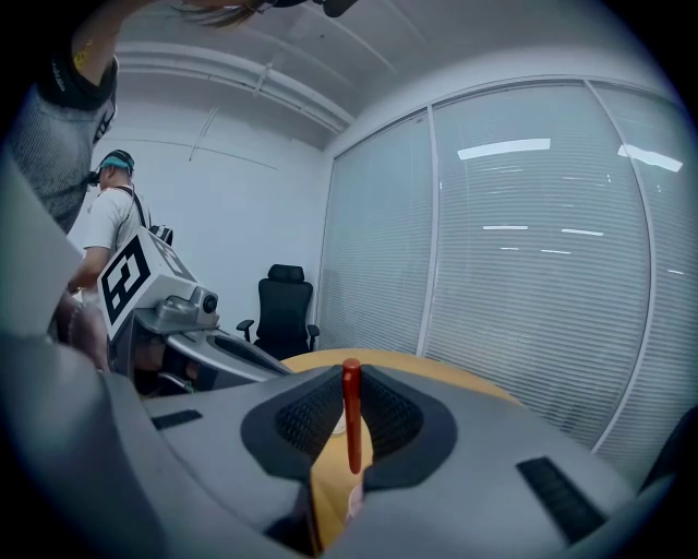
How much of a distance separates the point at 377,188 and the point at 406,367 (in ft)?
3.864

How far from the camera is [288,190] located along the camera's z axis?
1561 mm

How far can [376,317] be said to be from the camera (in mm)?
1103

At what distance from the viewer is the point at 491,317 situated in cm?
60.7

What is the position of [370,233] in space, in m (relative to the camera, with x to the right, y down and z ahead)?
(0.143, -0.351, 1.174)

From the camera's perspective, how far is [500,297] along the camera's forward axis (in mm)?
583

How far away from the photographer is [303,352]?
1.378 meters

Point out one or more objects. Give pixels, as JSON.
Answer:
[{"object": "upright red pen", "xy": [352, 420]}, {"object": "person", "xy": [110, 236]}, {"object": "pale pink pen holder", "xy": [354, 500]}]

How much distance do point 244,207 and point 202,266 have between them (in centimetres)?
66.7

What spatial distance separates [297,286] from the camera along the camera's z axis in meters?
1.558

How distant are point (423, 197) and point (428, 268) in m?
0.427

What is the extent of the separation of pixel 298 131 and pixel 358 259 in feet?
5.881

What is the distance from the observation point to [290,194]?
5.177ft

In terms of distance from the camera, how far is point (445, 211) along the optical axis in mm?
779

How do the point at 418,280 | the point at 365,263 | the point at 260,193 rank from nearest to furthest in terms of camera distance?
the point at 418,280, the point at 365,263, the point at 260,193

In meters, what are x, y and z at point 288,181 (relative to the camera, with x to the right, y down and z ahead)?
(-0.667, -1.063, 1.548)

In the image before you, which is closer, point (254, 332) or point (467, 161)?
point (467, 161)

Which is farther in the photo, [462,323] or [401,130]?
[401,130]
